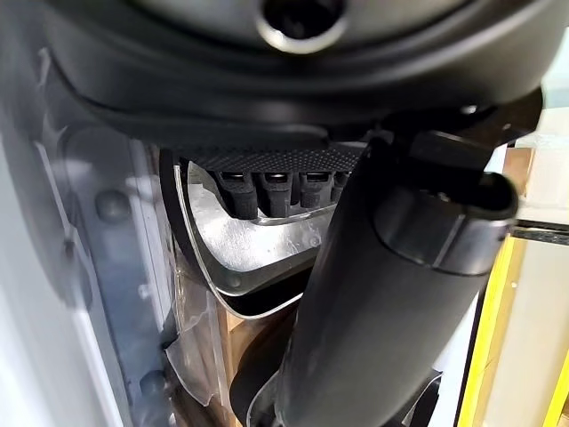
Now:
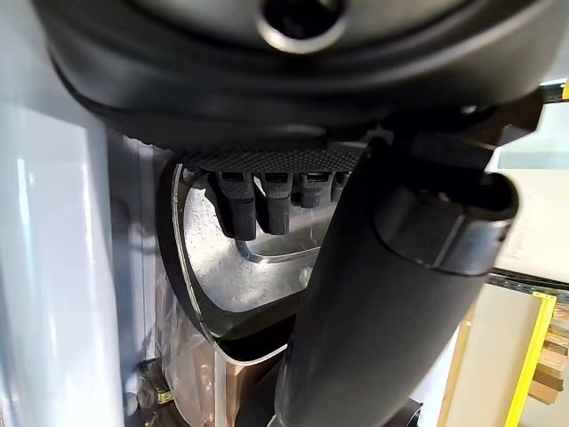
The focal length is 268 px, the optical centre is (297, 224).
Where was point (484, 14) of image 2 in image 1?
on the gripper
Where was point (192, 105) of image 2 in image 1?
on the gripper
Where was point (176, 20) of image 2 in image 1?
on the gripper
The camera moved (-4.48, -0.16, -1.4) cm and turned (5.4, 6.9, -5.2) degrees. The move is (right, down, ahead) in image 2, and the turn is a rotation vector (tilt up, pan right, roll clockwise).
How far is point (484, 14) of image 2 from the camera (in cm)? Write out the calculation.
Match in image 1: it moves with the camera, so can't triangulate
Depth by eye: about 4.1 cm
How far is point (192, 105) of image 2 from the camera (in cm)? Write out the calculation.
Match in image 1: it moves with the camera, so can't triangulate
Depth by eye: about 5.7 cm
